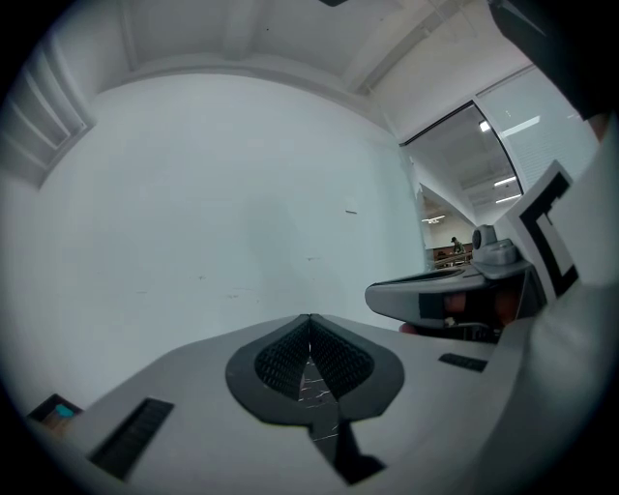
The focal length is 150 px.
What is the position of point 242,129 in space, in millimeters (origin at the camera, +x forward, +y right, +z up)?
(631, -366, 640)

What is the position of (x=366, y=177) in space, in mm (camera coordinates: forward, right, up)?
(974, 418, 503)

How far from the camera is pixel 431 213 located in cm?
419.5

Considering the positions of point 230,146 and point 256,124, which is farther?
point 256,124

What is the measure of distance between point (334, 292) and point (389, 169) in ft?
3.888

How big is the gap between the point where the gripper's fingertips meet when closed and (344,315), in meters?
0.743

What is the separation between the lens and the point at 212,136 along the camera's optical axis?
0.561 meters

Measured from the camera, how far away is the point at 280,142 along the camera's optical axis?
2.360 ft

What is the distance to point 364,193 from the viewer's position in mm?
936

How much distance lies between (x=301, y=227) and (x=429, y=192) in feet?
8.789

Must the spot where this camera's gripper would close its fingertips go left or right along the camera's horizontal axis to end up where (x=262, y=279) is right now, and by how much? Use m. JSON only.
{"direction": "left", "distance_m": 0.209}

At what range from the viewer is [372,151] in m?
1.080

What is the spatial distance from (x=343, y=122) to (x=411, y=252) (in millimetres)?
1258

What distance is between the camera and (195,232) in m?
0.511

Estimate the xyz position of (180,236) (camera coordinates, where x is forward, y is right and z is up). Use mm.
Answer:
(481, -524, 38)

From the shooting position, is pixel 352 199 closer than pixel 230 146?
No

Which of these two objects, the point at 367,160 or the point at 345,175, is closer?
the point at 345,175

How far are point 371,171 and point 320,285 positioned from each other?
0.946 meters

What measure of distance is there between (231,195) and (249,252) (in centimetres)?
26.9

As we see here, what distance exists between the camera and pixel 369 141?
1.091m

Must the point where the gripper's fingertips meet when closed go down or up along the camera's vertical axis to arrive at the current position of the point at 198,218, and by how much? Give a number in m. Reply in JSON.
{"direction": "up", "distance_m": 0.170}

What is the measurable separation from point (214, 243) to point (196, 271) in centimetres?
13.5

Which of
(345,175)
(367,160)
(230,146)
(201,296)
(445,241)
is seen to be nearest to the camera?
(201,296)

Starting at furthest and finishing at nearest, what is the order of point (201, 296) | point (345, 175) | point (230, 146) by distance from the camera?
point (345, 175) > point (230, 146) > point (201, 296)

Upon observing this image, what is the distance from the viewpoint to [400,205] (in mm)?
1133

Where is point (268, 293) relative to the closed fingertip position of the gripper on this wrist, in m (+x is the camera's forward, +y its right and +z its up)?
(0.498, -0.186, -0.156)

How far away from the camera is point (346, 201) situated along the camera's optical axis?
0.859 m
